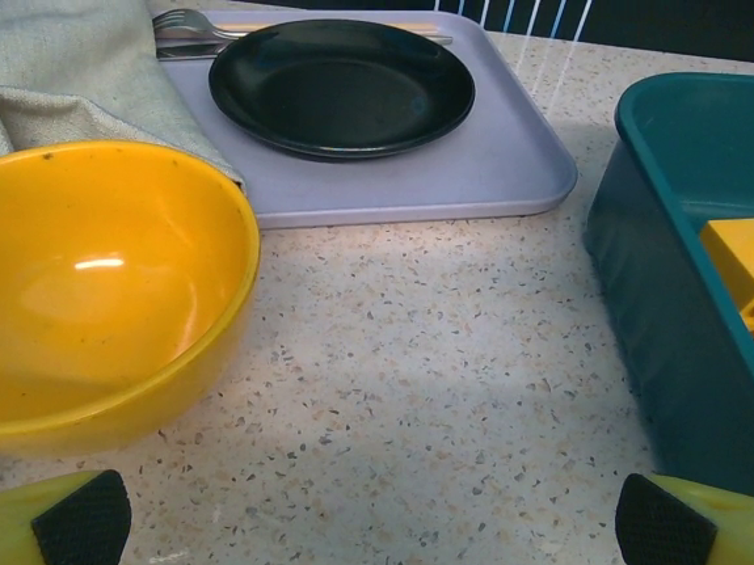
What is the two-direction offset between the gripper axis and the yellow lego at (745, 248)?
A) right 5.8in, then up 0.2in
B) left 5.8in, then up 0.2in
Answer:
A
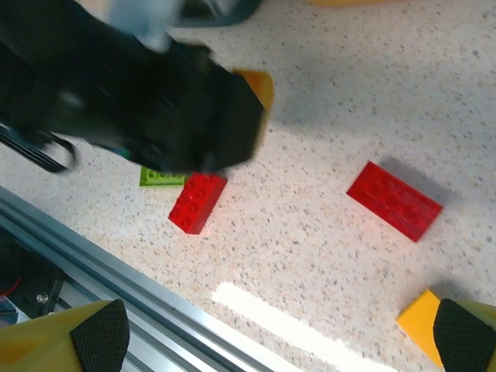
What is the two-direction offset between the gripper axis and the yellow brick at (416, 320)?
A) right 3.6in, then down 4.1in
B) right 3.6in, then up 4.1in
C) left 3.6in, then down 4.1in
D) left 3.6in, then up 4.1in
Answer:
A
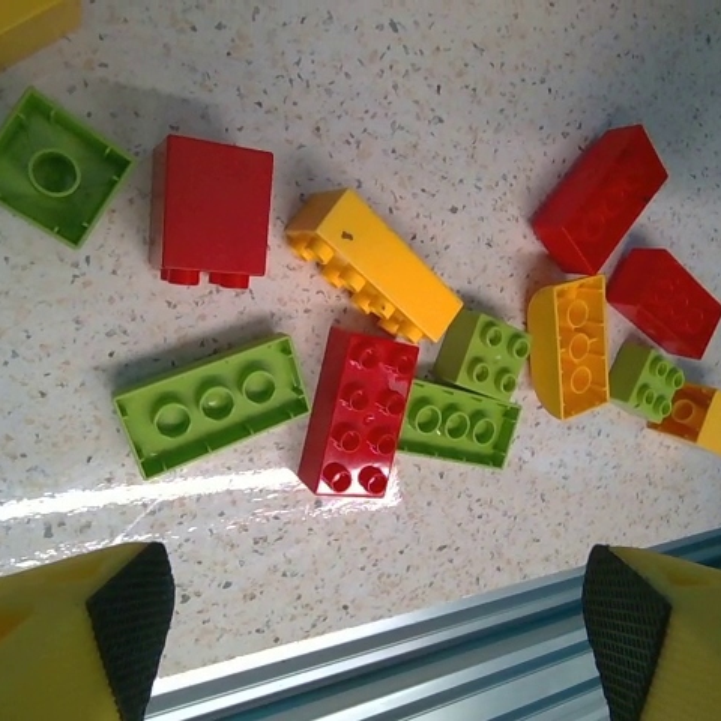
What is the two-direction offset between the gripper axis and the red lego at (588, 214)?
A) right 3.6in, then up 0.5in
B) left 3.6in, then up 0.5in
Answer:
A
